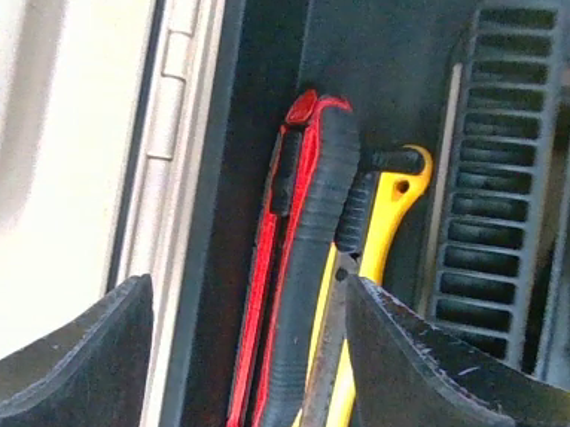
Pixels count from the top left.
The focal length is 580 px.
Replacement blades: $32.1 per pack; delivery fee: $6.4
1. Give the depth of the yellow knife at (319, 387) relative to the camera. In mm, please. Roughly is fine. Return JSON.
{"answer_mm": 220}
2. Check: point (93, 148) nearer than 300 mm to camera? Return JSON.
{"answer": true}
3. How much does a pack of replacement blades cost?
A pack of replacement blades costs $32.1.
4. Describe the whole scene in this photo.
Handheld cutting tools lie side by side in a dark container, seen from above. A pale hinged edge runs along the left, and a slatted panel stands on the right. Two dark gripper fingers reach in from the bottom of the view.
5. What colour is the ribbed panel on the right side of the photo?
The ribbed panel is dark grey.
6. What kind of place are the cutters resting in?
A dark toolbox or case
